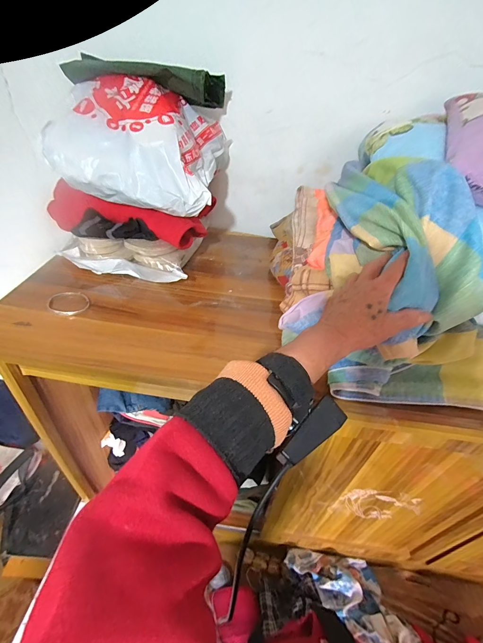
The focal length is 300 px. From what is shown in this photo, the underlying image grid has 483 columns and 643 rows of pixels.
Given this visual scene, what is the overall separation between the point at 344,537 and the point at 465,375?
0.851 m

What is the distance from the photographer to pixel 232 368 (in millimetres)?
265

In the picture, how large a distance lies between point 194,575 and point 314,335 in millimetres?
199

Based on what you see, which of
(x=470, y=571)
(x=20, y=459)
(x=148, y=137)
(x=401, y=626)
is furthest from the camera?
(x=20, y=459)

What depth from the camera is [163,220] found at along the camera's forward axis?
587 millimetres

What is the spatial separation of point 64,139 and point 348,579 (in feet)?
4.414

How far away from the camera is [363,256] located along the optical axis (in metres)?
0.422

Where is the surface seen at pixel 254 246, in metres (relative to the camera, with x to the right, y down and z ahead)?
(0.037, -0.205, 0.811)

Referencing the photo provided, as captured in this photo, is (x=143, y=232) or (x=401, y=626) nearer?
(x=143, y=232)

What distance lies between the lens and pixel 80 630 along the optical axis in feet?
0.410

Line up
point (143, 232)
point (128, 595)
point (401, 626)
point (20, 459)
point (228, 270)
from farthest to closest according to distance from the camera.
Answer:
point (20, 459) > point (401, 626) > point (228, 270) > point (143, 232) > point (128, 595)

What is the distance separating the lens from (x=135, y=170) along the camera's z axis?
524 millimetres

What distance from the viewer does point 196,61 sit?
0.640m

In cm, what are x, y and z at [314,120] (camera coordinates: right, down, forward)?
(17.1, -47.0, 69.4)

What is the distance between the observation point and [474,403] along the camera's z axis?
0.433 m

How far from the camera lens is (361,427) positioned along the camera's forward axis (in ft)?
1.777

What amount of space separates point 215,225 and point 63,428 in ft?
2.179

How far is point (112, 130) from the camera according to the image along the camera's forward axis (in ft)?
1.750

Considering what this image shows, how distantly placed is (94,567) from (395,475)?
2.373 ft

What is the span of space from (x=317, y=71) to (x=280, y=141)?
0.147m

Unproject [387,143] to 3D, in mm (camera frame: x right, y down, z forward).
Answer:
(245, -298, 498)

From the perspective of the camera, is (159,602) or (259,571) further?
(259,571)

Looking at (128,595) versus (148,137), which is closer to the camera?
(128,595)
